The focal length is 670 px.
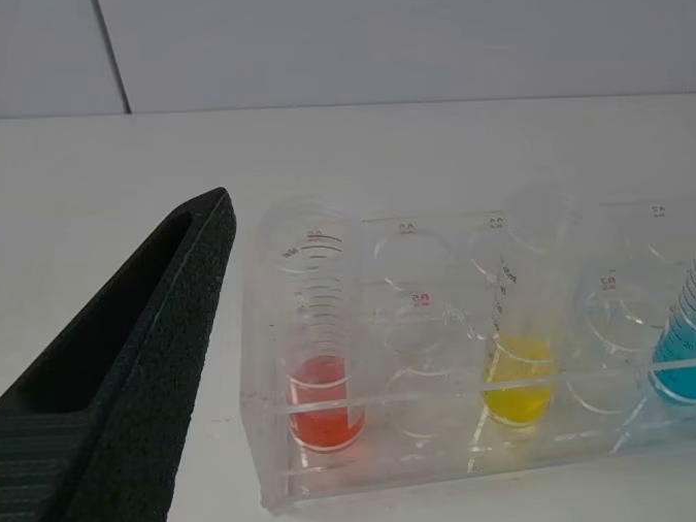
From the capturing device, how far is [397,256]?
355mm

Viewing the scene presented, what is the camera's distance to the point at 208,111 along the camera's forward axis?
43.6 centimetres

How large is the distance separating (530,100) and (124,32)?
258mm

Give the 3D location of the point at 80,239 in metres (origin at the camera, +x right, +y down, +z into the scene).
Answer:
(-0.137, -0.012, 0.369)

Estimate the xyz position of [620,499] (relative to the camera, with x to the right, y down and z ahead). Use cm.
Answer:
(11.4, 10.0, 26.8)

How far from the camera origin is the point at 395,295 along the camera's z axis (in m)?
0.337

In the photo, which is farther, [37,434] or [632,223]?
[632,223]

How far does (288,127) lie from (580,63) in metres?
0.198

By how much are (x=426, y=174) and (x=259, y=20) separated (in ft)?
0.433

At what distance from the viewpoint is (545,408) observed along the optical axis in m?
0.289

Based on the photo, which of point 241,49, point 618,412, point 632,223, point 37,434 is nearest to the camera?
point 37,434

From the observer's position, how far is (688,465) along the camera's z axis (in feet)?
0.904

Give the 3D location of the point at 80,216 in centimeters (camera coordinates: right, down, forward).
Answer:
(-14.1, -2.5, 38.0)

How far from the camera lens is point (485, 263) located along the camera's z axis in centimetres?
34.9

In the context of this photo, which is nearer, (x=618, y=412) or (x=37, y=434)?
(x=37, y=434)

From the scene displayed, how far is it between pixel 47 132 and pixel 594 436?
0.355 metres

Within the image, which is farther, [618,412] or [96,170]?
[96,170]

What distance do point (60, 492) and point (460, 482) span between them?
0.232m

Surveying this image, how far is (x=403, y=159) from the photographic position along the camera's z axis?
1.336 ft

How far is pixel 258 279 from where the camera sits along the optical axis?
1.122ft

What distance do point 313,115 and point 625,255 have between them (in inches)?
8.41

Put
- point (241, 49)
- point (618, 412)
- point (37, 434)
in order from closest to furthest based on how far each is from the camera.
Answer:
1. point (37, 434)
2. point (618, 412)
3. point (241, 49)

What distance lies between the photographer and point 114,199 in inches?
15.28
